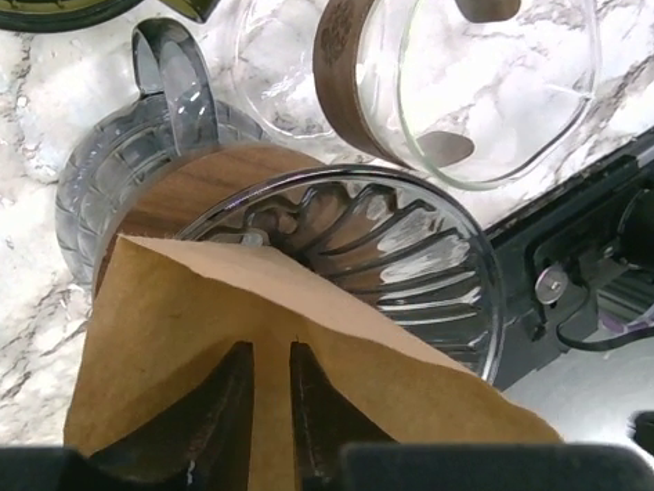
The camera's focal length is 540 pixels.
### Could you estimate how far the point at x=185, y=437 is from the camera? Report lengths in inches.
Roughly 3.1 inches

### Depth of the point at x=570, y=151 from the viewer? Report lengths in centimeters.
Roughly 37.5 centimeters

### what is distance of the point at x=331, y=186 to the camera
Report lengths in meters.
Roughly 0.118 meters

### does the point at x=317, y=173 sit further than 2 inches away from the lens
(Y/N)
Y

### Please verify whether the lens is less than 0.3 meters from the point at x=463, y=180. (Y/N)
Y

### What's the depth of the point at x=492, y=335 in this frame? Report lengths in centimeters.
Roughly 15.3 centimeters

